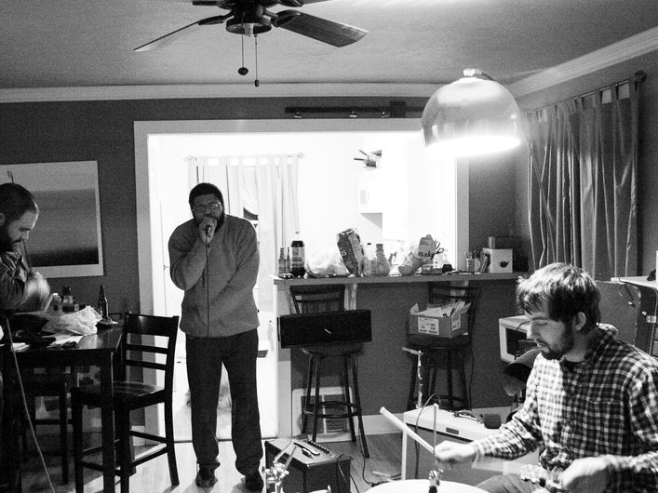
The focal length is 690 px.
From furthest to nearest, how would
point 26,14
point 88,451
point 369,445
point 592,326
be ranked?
1. point 369,445
2. point 88,451
3. point 26,14
4. point 592,326

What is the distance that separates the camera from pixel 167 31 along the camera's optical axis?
3.20 meters

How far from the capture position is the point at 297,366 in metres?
4.64

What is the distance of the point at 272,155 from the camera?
20.5 feet

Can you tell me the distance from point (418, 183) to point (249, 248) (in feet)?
8.00

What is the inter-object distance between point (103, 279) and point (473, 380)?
267 cm

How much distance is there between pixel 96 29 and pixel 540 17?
205cm

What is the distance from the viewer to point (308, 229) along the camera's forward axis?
269 inches

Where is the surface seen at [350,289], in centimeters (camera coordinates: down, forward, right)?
(30, 476, 14)

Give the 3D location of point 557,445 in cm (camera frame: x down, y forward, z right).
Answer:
(63, 227, 71)

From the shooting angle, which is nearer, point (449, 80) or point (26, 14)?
point (26, 14)

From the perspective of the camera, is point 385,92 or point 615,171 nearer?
point 615,171

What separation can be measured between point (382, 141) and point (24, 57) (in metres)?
3.68

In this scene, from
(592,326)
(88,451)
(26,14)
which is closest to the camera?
(592,326)

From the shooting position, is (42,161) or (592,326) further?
(42,161)

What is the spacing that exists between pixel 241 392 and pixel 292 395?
110 cm

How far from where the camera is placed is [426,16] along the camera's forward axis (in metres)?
3.25

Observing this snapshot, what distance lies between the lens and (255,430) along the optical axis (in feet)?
11.7

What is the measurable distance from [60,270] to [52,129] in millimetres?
966

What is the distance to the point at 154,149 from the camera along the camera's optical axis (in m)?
4.95

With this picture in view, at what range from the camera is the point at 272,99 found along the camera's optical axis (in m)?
4.85

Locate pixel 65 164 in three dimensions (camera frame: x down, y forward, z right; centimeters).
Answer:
(-56, 456, -179)

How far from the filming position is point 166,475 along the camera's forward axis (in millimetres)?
3864
